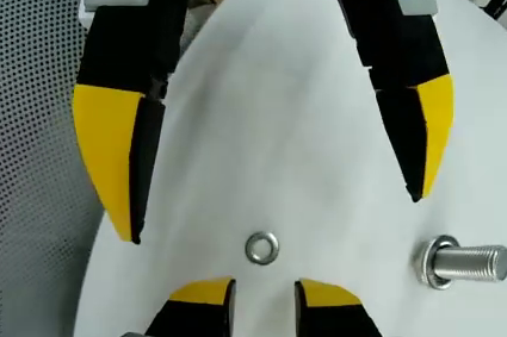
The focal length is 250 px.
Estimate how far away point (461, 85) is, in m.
0.173
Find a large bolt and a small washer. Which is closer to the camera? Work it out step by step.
Large bolt: at (443, 263), depth ≈ 11.1 cm
Small washer: at (260, 237), depth ≈ 14.4 cm
Comparison: 11.1 < 14.4
Closer to the camera: large bolt
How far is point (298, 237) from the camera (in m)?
0.144
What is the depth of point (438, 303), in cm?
12.7
